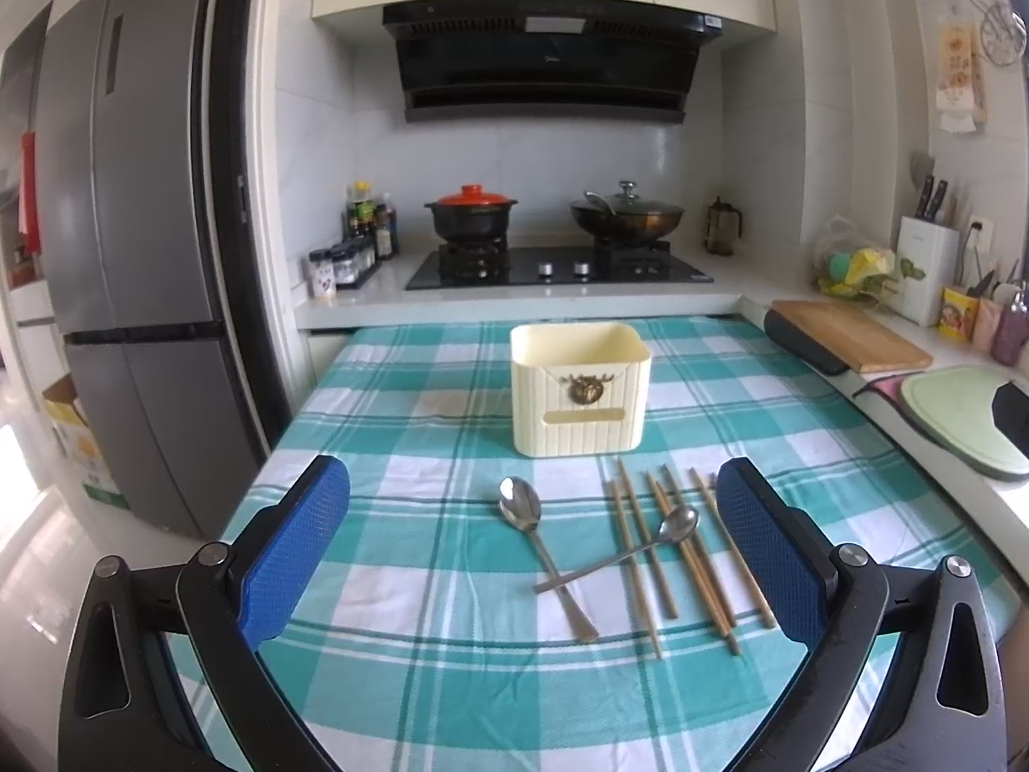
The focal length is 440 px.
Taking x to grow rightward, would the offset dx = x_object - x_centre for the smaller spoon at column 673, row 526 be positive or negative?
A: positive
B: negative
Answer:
A
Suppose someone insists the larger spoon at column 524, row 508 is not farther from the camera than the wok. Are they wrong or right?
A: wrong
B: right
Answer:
B
